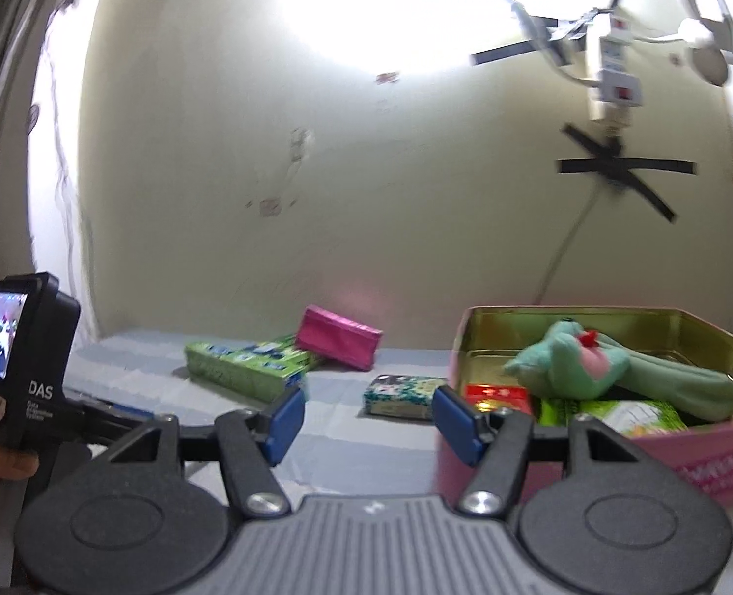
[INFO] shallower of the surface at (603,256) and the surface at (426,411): surface at (426,411)
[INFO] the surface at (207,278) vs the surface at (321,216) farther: surface at (207,278)
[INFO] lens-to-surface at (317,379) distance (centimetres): 42
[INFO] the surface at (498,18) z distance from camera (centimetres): 38
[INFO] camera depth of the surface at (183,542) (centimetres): 4
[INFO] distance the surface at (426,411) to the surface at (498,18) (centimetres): 52
